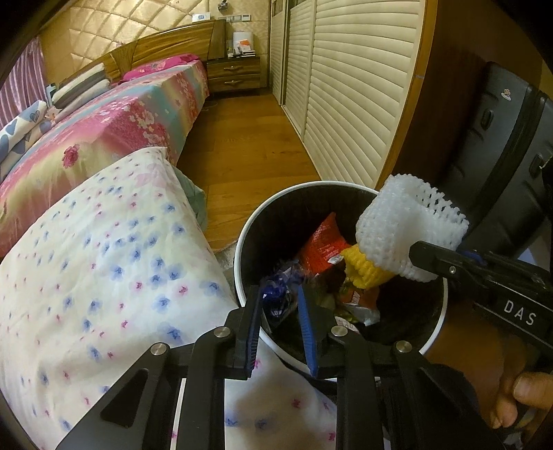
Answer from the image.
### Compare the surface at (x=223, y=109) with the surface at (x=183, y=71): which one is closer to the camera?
The surface at (x=183, y=71).

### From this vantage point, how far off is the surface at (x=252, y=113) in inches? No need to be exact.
58 in.

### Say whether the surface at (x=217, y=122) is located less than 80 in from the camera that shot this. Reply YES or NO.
YES.

